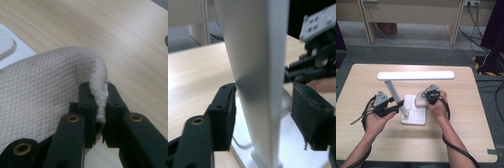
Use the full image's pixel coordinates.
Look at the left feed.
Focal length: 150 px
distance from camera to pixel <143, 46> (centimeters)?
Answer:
Close to 21.8 centimetres.
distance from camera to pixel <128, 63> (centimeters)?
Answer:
Close to 19.4 centimetres.
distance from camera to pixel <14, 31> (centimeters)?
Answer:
Close to 17.3 centimetres.
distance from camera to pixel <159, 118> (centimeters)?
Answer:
Close to 16.4 centimetres.
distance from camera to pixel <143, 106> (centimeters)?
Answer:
Close to 16.7 centimetres.
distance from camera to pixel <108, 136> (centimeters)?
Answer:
Close to 7.9 centimetres.
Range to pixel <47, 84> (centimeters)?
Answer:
About 11.5 centimetres.
